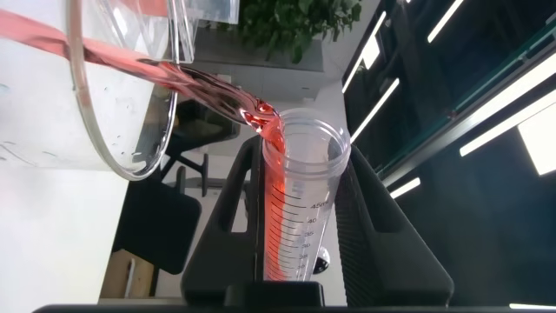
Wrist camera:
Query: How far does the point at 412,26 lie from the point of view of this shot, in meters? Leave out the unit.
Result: 4.11
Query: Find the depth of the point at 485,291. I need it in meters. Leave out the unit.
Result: 3.04
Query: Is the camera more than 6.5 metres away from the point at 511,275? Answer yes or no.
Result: No.
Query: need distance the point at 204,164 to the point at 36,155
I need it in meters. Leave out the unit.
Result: 1.21
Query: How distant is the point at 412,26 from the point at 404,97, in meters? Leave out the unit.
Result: 1.03
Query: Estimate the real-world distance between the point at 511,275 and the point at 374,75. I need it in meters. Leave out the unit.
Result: 3.53
